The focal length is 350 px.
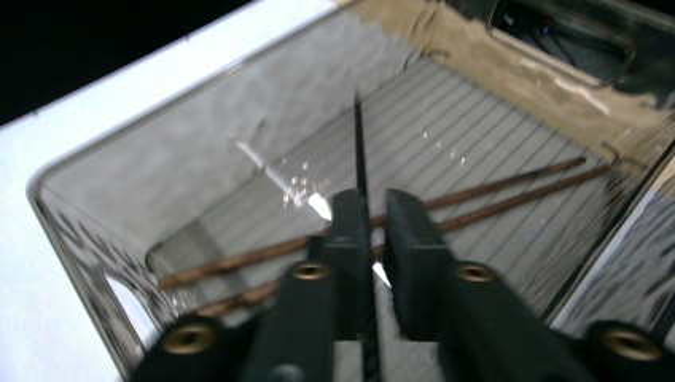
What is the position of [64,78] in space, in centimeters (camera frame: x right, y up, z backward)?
(-25.5, 10.5, -32.2)

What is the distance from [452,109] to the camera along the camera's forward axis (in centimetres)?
23.8

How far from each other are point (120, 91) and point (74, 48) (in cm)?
12.0

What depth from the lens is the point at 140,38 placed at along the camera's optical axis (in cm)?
34.2

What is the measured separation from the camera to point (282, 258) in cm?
18.4

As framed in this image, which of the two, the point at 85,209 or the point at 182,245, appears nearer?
the point at 85,209

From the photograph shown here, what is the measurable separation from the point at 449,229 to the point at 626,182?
4.29 inches

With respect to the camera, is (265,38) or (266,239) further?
(265,38)

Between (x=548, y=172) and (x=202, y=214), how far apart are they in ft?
0.68

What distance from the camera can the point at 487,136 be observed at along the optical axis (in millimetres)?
224

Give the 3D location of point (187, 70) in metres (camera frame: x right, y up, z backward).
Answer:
(-0.119, 0.095, -0.272)

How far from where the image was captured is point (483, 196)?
0.20 m

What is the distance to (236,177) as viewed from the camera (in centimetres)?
20.5

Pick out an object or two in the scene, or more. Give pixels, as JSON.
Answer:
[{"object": "thin black chopstick", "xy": [357, 144]}]

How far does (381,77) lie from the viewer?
0.25 m

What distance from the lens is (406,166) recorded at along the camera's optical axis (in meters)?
0.21

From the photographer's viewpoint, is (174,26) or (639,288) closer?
(639,288)

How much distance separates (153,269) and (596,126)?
0.893ft
